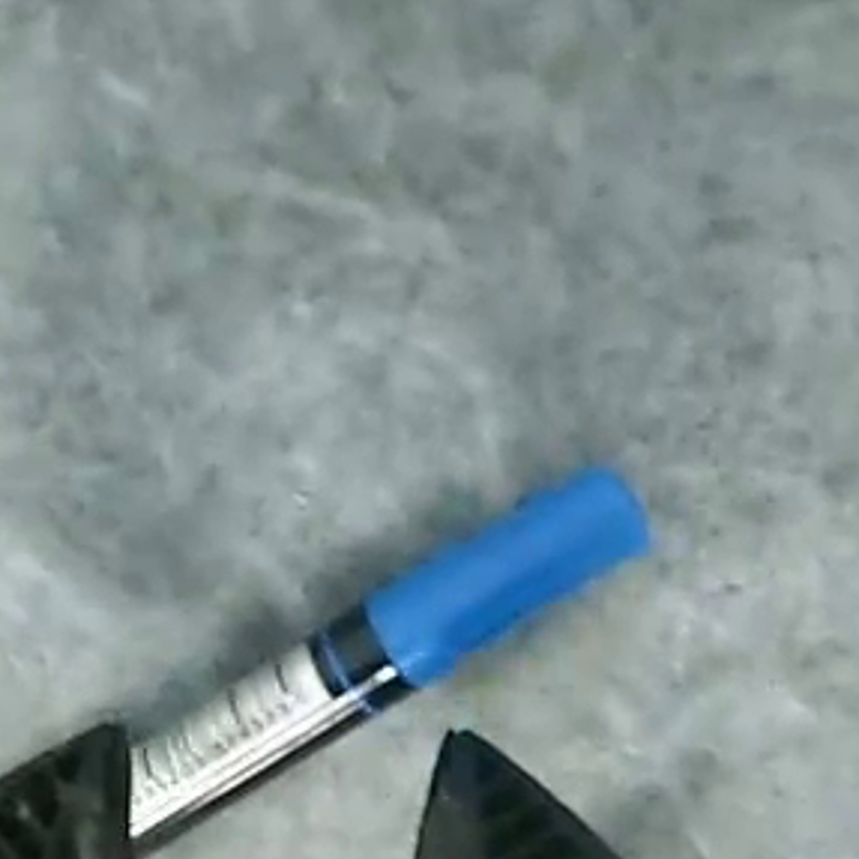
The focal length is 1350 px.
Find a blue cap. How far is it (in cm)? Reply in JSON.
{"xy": [570, 534], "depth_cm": 12.2}
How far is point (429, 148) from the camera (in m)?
0.120
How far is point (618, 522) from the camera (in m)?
0.121
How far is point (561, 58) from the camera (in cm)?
11.6
